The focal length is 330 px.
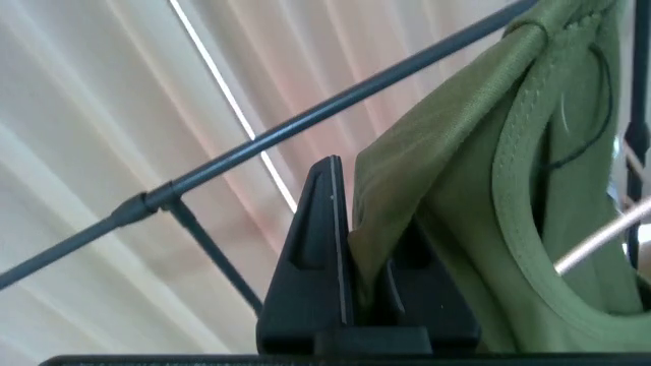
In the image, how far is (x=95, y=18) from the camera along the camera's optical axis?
21.27 inches

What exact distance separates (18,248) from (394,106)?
86.3cm

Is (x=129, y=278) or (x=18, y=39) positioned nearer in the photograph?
(x=18, y=39)

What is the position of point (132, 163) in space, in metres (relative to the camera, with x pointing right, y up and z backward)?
(-0.382, 0.037, -0.662)

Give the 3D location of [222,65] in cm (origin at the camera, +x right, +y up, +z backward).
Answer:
(-18.6, 21.6, -61.3)

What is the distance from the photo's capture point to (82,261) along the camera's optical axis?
0.743 meters

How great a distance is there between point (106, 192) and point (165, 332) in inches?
17.32

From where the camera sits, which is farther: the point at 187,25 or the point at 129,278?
the point at 129,278

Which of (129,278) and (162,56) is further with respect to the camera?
(129,278)

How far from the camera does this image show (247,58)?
0.615 m

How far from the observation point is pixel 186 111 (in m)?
0.633

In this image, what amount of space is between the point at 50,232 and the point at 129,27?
0.471m

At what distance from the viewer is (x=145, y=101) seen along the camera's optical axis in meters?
0.614

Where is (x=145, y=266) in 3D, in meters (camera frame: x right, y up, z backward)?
(-0.418, -0.202, -0.777)

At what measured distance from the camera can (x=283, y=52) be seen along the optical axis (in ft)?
2.041

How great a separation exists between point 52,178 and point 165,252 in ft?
0.881

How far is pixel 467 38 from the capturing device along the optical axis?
36.5cm

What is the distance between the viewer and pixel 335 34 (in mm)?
624

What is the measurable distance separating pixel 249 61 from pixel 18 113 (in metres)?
0.421

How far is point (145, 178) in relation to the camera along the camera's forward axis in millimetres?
681

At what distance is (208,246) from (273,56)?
371 millimetres
